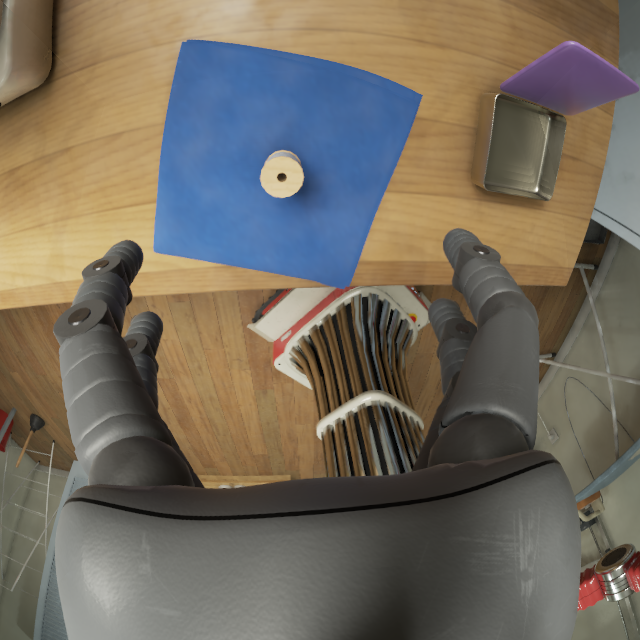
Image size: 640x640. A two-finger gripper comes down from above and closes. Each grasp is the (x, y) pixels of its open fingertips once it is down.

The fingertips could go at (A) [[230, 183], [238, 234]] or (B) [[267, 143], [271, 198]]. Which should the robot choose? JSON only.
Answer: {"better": "B", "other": "misses"}

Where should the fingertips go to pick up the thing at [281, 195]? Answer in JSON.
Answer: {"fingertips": [[249, 168], [314, 173]]}

